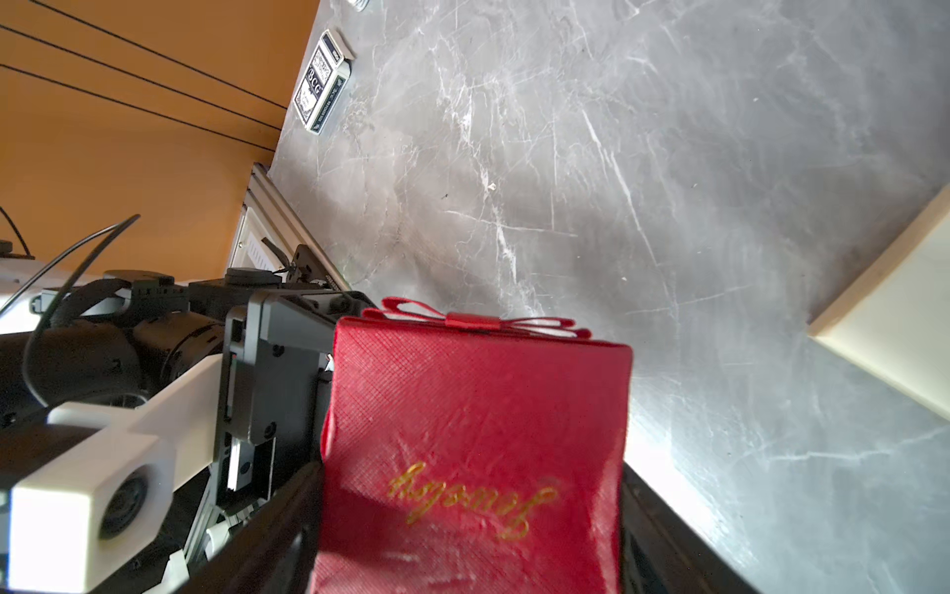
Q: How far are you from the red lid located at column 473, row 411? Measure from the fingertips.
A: 0.023 m
